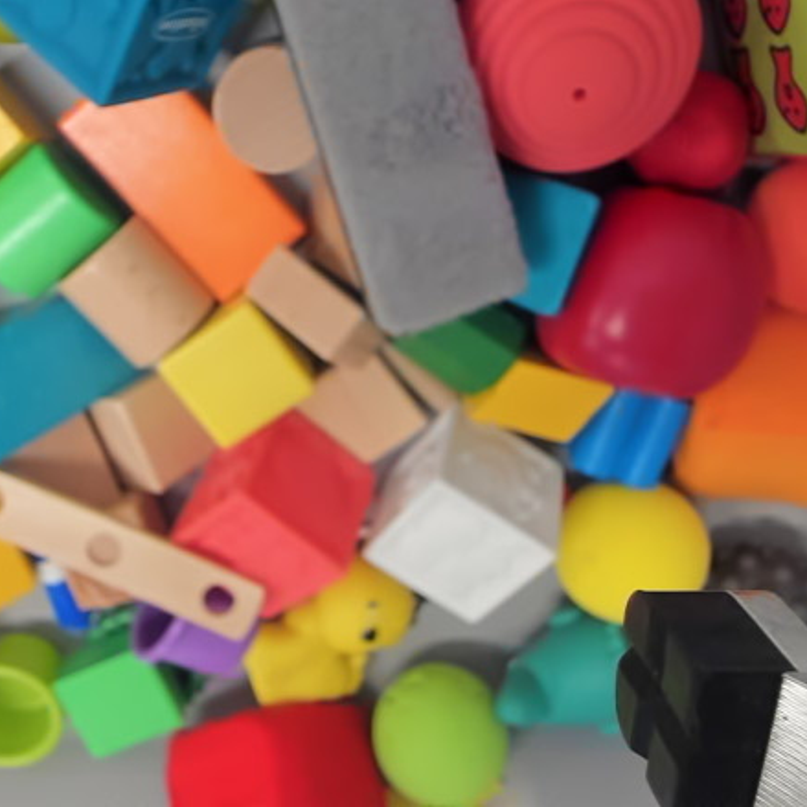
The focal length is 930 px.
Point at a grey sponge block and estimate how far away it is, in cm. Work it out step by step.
Location: (390, 118)
Endpoints: (317, 140), (479, 92)
Size in the image = √((479 − 317)² + (140 − 92)²) = 169 px
Actual size ≈ 5.3 cm
Distance from the camera = focal length × actual size ÷ size in the image = 930 × 5.3 ÷ 169 = 29.2 cm
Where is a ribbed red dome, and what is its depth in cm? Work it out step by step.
Location: (581, 46)
Endpoints: (477, 71), (700, 7)
Size in the image = √((700 − 477)² + (71 − 7)²) = 232 px
Actual size ≈ 7.2 cm
Distance from the camera = focal length × actual size ÷ size in the image = 930 × 7.2 ÷ 232 = 28.9 cm
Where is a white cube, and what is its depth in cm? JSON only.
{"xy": [466, 517], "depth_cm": 35.1}
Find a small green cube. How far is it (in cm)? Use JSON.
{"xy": [116, 697], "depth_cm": 41.7}
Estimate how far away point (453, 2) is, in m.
0.290
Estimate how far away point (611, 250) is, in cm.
32.2
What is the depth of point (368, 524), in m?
0.396
